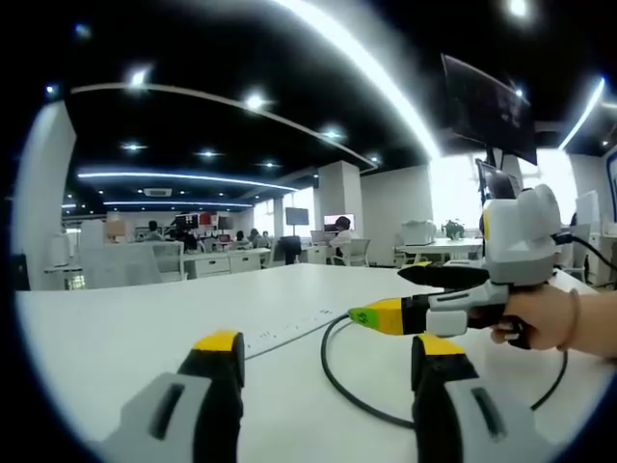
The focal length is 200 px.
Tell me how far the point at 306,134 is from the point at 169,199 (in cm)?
436.0

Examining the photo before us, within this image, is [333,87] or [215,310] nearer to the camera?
[215,310]

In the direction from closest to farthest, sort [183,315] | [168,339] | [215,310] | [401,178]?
[168,339] → [183,315] → [215,310] → [401,178]

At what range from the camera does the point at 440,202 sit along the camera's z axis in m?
4.317

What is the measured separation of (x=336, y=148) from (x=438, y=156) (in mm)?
2404

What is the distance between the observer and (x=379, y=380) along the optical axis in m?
0.161

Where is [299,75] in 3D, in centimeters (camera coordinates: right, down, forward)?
(-30.6, -208.4, 199.8)

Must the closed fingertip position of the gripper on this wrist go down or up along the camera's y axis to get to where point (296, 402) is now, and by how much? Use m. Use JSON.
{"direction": "down", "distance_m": 0.096}

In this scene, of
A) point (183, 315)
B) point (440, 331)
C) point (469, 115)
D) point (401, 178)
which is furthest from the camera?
point (401, 178)

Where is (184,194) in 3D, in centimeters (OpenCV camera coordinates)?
(-413.2, -129.4, 496.1)

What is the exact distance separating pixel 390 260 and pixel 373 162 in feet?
8.562

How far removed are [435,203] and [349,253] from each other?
9.100 ft

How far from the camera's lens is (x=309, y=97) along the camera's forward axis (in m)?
2.490

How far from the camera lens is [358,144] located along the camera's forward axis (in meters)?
4.058

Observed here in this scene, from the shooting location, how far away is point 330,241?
358.1 centimetres

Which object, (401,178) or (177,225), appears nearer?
(177,225)

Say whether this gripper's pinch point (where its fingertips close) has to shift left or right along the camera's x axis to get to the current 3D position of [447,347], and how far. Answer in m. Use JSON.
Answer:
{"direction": "right", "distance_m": 0.069}

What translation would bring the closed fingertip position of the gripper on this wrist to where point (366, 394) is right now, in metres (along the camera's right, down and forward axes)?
(0.043, 0.093, 0.019)

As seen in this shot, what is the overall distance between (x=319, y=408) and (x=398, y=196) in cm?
553.1

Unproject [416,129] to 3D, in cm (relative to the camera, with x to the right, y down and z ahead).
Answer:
(156.6, -180.1, 279.6)

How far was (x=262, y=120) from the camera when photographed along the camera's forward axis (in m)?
2.977

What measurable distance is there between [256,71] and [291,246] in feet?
7.514

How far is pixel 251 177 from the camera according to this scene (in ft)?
17.437

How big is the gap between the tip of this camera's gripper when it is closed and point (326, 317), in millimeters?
234

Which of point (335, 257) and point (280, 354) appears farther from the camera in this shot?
point (335, 257)

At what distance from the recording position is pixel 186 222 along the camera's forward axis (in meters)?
4.004

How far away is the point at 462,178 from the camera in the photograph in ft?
12.622
